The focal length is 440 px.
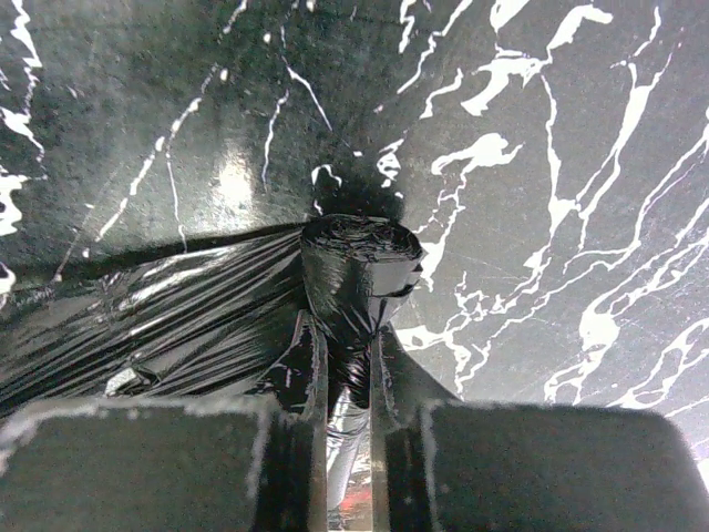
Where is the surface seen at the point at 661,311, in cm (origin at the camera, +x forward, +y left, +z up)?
(17.3, -12.2, -1.7)

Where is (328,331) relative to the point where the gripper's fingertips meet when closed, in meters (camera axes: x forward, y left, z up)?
(-0.026, 0.007, 0.002)

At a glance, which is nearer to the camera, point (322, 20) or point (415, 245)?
point (322, 20)

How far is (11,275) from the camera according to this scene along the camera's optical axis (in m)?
0.13

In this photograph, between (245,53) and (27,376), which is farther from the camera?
(27,376)

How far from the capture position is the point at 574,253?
0.15 m

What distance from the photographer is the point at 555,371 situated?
19.4cm

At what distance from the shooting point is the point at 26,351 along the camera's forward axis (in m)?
0.14

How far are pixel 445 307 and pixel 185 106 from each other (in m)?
0.10

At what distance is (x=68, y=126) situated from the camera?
0.330ft

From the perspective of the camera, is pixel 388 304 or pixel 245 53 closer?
pixel 245 53

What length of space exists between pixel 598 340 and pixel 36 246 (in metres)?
0.20

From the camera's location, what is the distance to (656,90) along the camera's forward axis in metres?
0.11

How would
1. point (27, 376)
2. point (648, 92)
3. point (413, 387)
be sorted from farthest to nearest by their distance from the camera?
point (27, 376) > point (648, 92) > point (413, 387)

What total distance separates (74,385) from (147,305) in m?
0.04

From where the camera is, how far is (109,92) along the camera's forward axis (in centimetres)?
9.7

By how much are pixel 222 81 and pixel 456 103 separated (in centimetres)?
5.6

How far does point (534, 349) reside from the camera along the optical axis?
0.18 metres

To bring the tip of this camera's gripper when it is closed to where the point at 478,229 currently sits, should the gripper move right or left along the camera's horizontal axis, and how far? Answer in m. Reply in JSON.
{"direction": "right", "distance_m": 0.039}

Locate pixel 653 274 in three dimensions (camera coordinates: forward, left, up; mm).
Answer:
(157, -107, -1)

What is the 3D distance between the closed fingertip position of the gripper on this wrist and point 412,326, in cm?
2.6

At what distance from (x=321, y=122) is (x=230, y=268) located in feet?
0.18

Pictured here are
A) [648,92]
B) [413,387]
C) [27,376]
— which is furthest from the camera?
[27,376]

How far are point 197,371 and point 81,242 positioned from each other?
5.7cm

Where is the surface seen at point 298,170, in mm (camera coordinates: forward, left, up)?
(115, 16, 27)

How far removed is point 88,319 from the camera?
136 millimetres

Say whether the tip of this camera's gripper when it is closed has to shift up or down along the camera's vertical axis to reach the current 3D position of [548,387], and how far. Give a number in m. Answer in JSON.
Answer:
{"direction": "down", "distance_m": 0.035}
